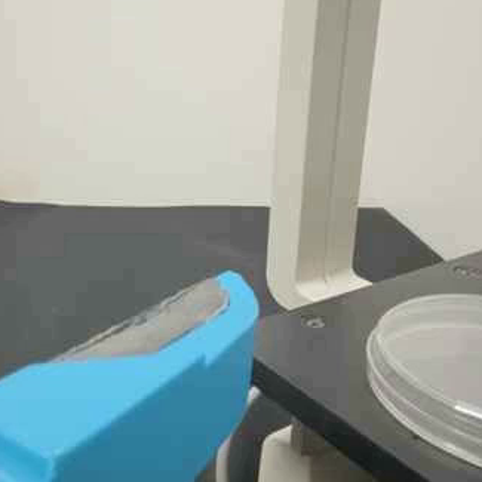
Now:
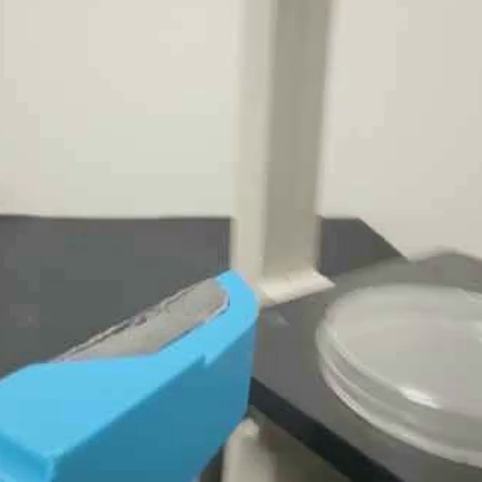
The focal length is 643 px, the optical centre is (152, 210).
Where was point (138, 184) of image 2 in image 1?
[159, 175]
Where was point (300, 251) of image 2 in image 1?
[339, 250]
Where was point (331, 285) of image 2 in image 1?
[366, 284]
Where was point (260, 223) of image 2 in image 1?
[297, 222]
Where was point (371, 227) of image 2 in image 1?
[395, 217]
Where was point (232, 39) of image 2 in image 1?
[257, 28]
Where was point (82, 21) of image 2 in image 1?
[104, 9]
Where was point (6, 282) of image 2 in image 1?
[28, 273]
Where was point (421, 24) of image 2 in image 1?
[453, 13]
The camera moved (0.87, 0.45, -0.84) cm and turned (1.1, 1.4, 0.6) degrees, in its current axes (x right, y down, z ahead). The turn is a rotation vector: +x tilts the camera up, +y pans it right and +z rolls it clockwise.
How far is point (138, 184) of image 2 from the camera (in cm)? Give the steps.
Same point in image 1: (159, 175)
Lens distortion: small
With the camera's turn undone = (159, 175) rotated by (-1.1, -1.4, -0.6) degrees = (143, 187)
Shift in x = 143 − 138 = 5 px, too small to triangulate
Estimated depth ≈ 99.9 cm
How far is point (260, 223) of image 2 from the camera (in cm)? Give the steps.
Same point in image 1: (297, 222)
Lens distortion: small
With the camera's turn undone = (297, 222) rotated by (-1.1, -1.4, -0.6) degrees = (281, 233)
Shift in x = 281 − 260 = 21 px
Pixels from centre = 281 − 152 = 129 px
Depth = (focal length × move right − pixels from centre × move ahead) ÷ shift = (643 × 0.87 − 129 × (-0.84)) ÷ 21 = (559.41 − (-108.36)) ÷ 21 = 667.77 ÷ 21 = 31.8 cm
